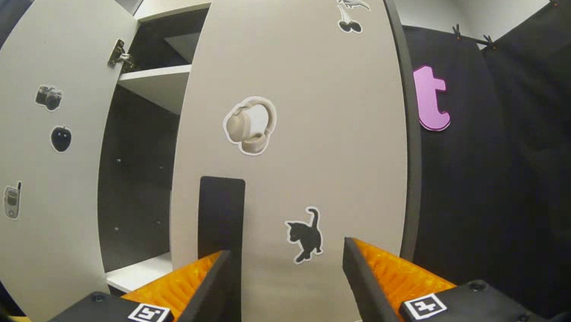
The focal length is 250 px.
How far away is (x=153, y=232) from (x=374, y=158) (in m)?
0.56

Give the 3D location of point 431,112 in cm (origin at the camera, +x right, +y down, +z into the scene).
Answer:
(52.1, -18.4, 73.7)

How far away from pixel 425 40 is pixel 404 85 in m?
0.83

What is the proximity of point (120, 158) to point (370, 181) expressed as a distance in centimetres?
44.5

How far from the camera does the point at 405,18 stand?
1276mm

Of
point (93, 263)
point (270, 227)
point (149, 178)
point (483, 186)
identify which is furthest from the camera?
point (483, 186)

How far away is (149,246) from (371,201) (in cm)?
54.6

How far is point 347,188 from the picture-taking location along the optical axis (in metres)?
0.25

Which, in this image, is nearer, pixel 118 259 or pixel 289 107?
pixel 289 107

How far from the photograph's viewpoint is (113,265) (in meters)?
0.37

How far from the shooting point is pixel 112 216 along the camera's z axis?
38.4cm

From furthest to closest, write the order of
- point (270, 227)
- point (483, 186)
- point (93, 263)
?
point (483, 186) > point (93, 263) > point (270, 227)

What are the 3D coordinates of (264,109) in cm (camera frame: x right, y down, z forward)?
(-2.2, -6.0, 24.5)

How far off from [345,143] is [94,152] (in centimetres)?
39.8

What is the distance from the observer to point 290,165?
0.25m

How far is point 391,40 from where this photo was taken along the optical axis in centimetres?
27.5

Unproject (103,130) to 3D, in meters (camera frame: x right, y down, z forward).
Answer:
(-0.321, -0.053, 0.340)

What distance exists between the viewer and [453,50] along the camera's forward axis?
0.77m

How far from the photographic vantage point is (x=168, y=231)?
60.7 centimetres

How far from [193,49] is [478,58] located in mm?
1142

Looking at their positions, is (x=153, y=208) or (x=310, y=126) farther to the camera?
(x=153, y=208)

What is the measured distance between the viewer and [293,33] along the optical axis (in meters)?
0.25

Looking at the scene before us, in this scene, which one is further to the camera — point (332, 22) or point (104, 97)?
point (104, 97)
